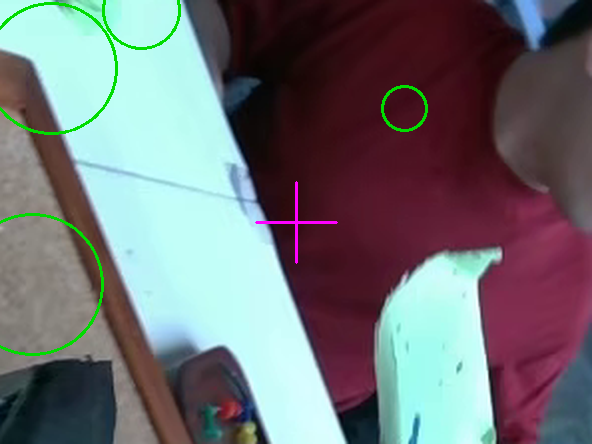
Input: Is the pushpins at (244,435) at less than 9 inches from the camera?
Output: no
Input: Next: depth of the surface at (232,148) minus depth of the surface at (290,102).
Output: -4.4 inches
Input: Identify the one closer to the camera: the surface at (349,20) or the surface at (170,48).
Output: the surface at (170,48)
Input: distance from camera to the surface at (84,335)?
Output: 9.0 inches
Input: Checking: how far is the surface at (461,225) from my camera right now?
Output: 32.4 inches
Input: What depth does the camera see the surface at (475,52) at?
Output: 32.6 inches
